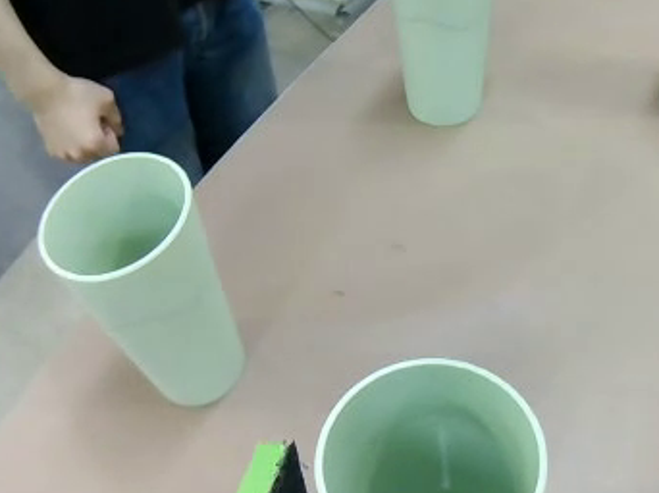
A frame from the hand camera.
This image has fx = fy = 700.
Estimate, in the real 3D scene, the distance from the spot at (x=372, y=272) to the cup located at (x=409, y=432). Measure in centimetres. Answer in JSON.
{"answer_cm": 20.7}
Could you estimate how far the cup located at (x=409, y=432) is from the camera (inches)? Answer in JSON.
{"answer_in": 12.5}
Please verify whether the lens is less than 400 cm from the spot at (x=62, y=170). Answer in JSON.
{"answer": true}
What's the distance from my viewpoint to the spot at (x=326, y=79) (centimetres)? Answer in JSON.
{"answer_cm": 66.4}
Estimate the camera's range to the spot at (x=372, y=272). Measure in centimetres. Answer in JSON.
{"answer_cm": 51.2}
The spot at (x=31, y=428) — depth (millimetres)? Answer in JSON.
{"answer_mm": 469}
